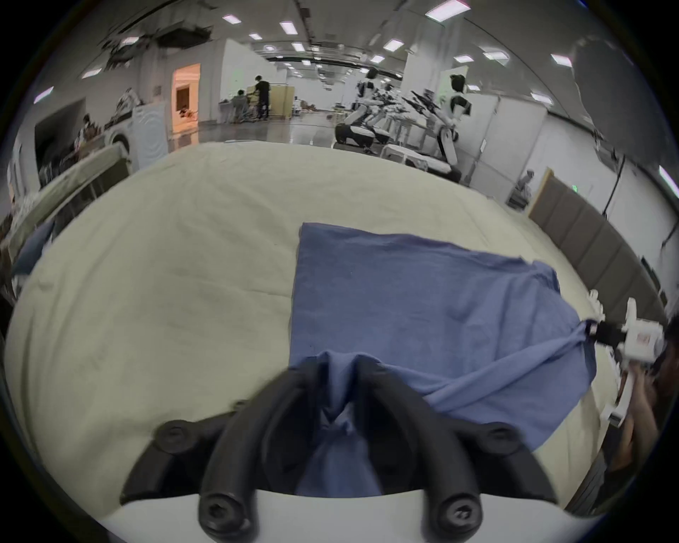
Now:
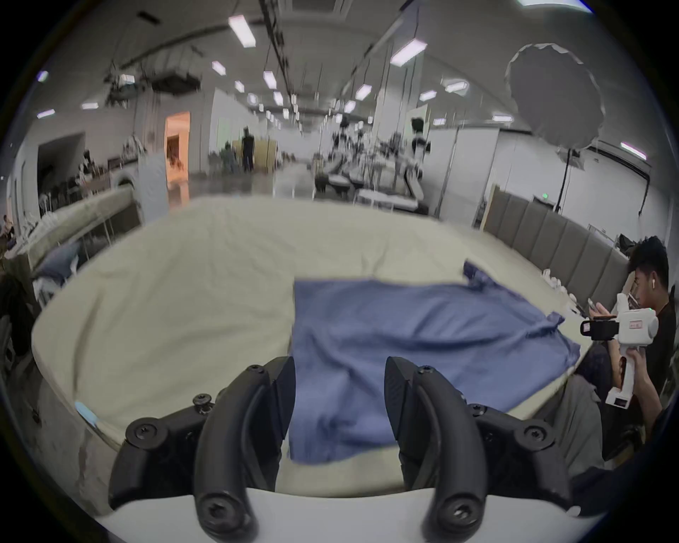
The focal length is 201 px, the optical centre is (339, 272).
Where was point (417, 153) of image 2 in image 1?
[455, 113]
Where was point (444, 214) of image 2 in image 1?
[475, 184]
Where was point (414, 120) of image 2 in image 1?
[454, 76]
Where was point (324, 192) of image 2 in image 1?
[344, 144]
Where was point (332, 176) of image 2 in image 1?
[355, 127]
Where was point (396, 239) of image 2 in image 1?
[454, 221]
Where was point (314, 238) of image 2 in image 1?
[327, 209]
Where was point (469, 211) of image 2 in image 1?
[503, 187]
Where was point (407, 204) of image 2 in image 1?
[440, 165]
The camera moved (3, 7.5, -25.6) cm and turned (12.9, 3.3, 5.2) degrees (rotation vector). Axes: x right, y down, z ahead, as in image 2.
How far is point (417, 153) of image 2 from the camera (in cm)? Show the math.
Match in image 1: (455, 113)
Lens distortion: too large to triangulate
Estimated depth ~ 222.3 cm
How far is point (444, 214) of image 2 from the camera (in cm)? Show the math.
Match in image 1: (475, 184)
Lens distortion: too large to triangulate
Estimated depth ~ 326.3 cm
